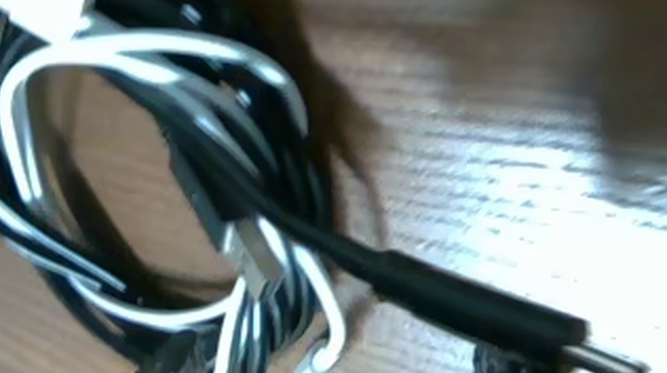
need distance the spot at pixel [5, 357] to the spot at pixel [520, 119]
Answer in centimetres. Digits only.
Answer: 23.6
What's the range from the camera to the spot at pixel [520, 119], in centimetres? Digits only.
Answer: 11.5
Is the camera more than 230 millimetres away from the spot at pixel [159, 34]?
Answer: no
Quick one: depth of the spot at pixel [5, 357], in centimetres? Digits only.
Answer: 27.0
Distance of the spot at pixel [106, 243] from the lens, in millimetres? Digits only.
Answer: 198
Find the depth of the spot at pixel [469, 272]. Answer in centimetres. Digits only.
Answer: 13.3
